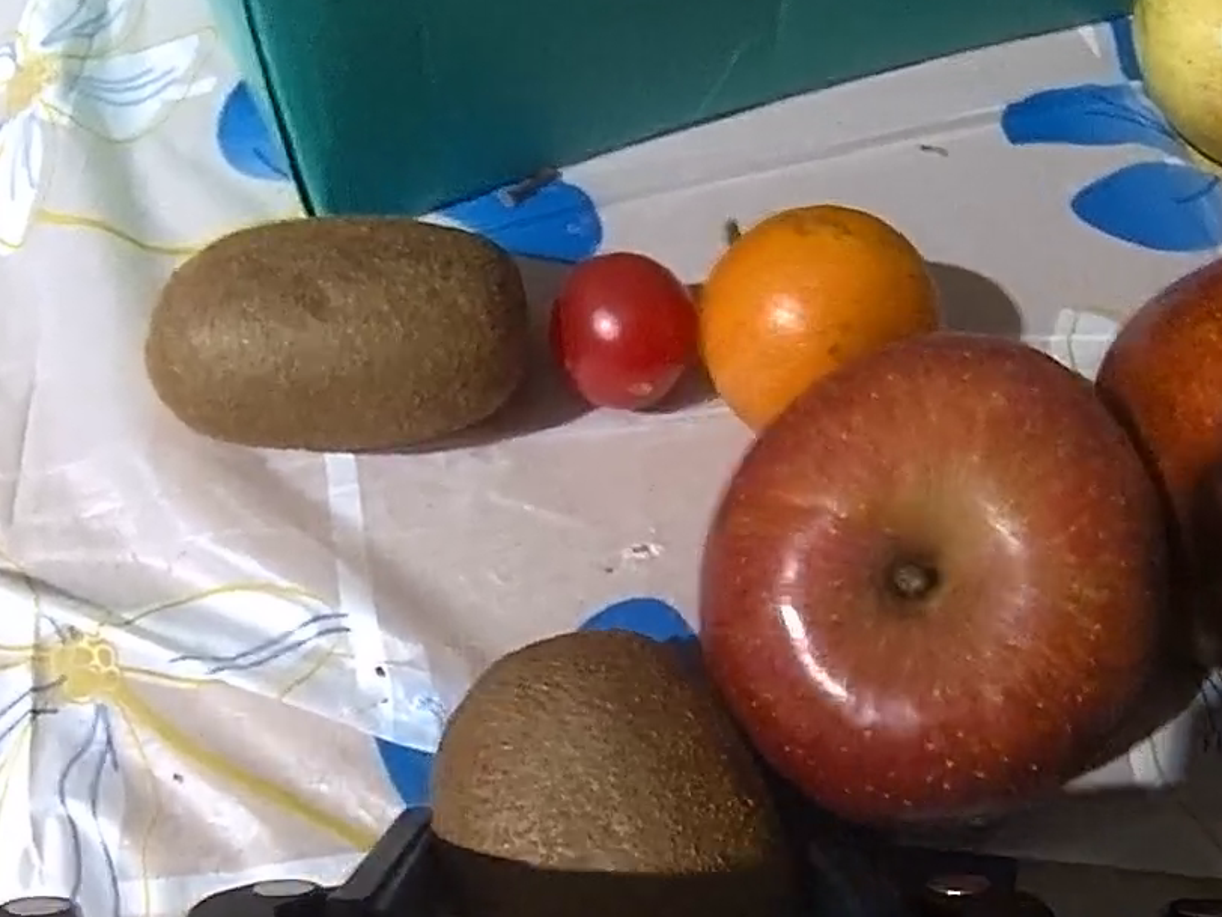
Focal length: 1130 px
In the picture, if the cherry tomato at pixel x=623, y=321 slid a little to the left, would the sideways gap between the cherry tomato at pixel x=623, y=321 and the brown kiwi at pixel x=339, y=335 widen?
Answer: no
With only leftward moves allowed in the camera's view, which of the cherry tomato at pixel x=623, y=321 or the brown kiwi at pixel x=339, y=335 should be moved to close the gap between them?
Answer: the cherry tomato
